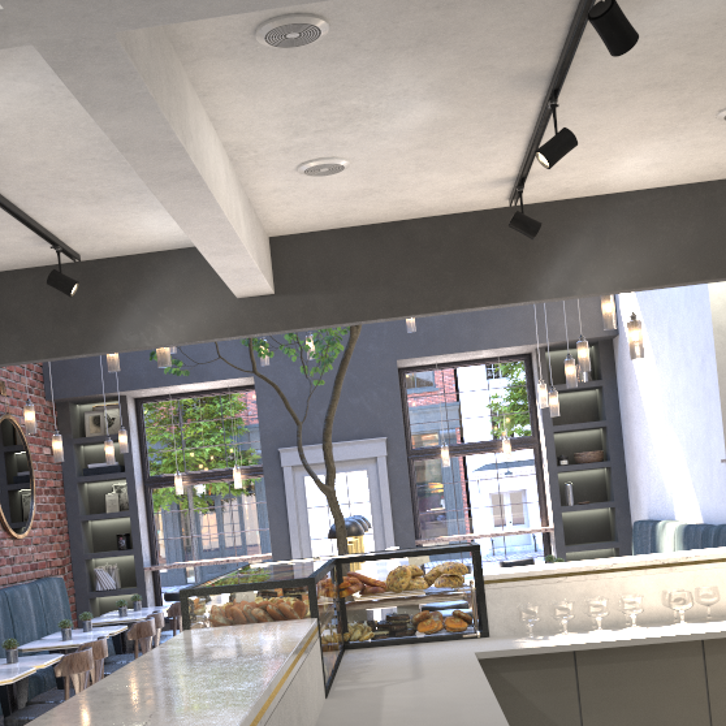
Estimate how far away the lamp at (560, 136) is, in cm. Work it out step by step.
Opposite edges: (556, 101), (538, 161)
Actual span ~ 23.0 cm
Span in the image = sqrt((556 - 538)**2 + (161 - 101)**2) = 63 px
Focal length ~ 1150 px
Depth = focal length * actual span / span in the image = 1150 * 23.0 / 63 = 419.8 cm
